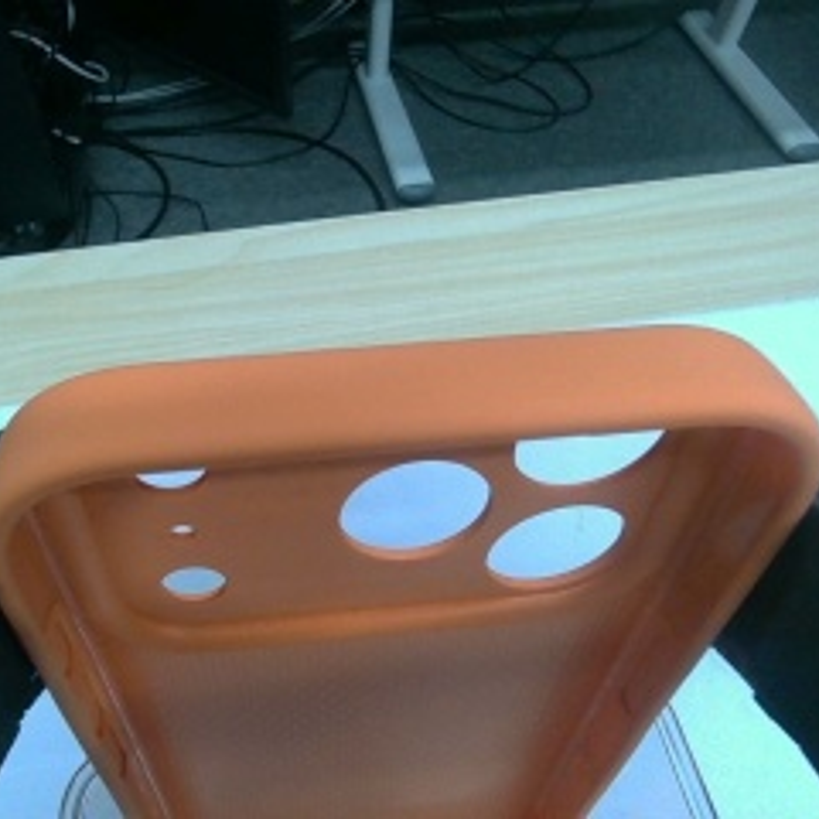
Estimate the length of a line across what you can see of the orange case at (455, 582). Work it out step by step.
Actual span ≈ 7.2 cm
Edges: (9, 615), (768, 559)
Span in the image = √((768 - 9)² + (615 - 559)²) = 761 px
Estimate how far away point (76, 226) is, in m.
1.272
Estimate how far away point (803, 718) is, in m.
0.073
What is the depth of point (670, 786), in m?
0.176
